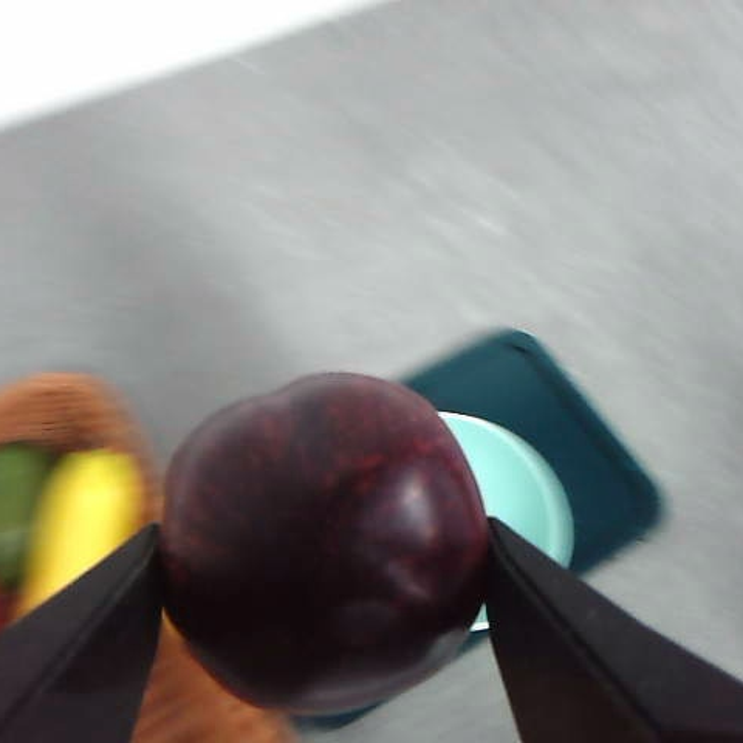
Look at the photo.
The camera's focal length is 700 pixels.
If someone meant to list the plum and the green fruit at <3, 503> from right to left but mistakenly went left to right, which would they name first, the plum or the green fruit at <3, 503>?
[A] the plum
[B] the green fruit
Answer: B
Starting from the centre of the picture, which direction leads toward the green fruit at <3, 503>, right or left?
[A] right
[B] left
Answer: B
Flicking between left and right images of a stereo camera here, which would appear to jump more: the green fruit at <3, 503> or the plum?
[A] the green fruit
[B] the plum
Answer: B
